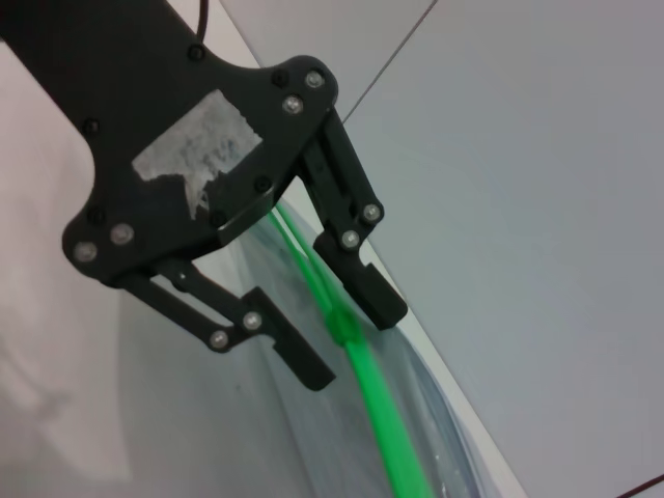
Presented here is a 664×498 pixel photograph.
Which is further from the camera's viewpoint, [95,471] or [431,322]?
[431,322]

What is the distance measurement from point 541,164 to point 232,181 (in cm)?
35.0

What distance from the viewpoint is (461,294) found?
540mm

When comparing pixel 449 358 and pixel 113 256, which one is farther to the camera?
pixel 449 358

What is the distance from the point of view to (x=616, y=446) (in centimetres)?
45.4

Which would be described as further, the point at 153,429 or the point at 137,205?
the point at 153,429

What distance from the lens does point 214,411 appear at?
0.371 metres

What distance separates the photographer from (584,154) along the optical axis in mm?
448

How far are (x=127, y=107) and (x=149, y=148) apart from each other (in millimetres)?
13

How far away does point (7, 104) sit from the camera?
434mm

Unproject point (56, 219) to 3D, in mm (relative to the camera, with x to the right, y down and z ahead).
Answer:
(-176, -19, 394)

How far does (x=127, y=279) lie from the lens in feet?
0.581

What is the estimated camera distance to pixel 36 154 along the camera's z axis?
42.0 centimetres

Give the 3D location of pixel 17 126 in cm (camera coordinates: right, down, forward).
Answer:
(-21.6, -8.4, 42.6)

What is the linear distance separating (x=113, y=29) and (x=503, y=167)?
0.376 m

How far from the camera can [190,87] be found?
0.175 m

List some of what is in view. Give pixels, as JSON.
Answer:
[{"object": "small green slider", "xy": [342, 327]}]

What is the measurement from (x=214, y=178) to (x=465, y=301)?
39.3cm
